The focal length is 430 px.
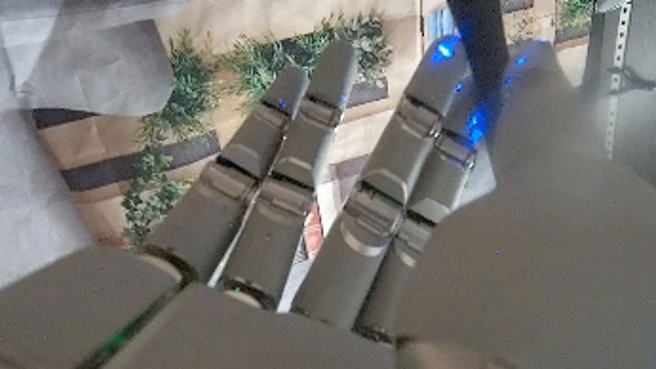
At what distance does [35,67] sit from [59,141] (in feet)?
0.255

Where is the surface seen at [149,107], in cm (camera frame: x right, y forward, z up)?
(-21.1, 52.2, 8.3)

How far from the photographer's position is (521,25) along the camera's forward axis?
0.777 meters

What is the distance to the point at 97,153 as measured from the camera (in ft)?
1.736

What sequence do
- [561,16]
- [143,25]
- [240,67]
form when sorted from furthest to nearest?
[561,16], [240,67], [143,25]

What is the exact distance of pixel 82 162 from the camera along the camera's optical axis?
52.9 cm

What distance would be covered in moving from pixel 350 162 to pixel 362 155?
0.022 meters

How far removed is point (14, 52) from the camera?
479 millimetres

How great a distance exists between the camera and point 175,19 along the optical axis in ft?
1.667

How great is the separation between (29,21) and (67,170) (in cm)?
15.3

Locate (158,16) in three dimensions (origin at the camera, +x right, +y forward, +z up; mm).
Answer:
(-190, 501, 174)

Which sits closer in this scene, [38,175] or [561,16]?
[38,175]

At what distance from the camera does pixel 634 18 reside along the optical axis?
1635 millimetres

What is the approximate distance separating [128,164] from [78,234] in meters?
0.115

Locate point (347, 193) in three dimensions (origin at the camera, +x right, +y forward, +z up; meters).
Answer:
(0.032, 0.682, -0.015)

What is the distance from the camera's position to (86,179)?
1.759 ft

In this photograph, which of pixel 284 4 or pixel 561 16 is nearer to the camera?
pixel 284 4

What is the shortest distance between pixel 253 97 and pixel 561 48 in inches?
25.34

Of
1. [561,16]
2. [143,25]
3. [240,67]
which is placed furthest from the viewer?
[561,16]

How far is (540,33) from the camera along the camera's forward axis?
0.805m

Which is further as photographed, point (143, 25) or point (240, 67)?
point (240, 67)

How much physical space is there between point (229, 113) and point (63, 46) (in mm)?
189

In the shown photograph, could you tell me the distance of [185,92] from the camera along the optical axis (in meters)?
0.530
